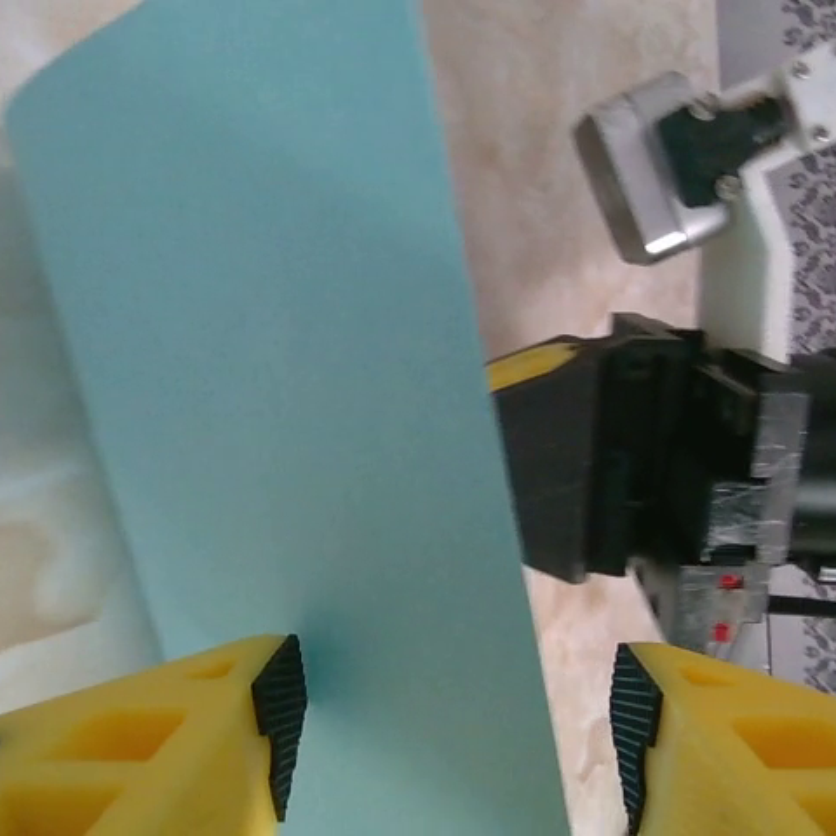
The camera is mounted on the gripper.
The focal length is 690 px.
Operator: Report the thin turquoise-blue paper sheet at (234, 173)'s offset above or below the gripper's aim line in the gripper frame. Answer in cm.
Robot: 6.3 up
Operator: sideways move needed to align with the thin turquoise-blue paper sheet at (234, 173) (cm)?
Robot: 2.9 to the left
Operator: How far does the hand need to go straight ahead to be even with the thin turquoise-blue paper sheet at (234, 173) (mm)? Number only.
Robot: 22
